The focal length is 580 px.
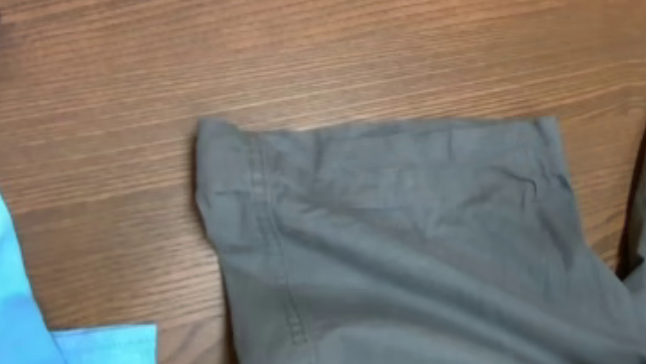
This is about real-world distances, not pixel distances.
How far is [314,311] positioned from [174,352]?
0.090 m

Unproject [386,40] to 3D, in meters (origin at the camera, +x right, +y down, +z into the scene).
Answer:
(0.050, -0.107, 0.447)

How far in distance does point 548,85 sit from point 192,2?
28.1 centimetres

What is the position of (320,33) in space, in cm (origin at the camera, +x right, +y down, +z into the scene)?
(0.0, -10.9, 43.7)

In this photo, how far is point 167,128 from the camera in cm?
40.0

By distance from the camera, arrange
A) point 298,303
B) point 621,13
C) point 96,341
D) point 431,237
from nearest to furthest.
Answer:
point 96,341 → point 298,303 → point 431,237 → point 621,13

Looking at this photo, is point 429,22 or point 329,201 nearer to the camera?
point 329,201

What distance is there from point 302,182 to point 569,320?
0.226 m

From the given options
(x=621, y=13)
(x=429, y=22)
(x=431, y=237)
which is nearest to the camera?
(x=431, y=237)

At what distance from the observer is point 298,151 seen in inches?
16.30

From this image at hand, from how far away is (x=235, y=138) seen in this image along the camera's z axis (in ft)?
1.333

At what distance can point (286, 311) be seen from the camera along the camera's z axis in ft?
1.270

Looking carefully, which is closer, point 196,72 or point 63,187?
point 63,187

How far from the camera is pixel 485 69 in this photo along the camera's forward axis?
45.8cm

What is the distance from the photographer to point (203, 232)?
0.389 m

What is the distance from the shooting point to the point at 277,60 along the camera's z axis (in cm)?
42.6

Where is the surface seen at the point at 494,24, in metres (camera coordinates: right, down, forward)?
(0.141, -0.129, 0.469)

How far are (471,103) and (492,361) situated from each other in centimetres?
19.7

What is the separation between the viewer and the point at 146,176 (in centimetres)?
39.1

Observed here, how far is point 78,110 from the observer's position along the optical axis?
1.286 feet

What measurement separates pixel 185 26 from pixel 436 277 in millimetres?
246

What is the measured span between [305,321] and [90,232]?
5.69 inches

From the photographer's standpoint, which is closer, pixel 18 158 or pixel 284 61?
pixel 18 158
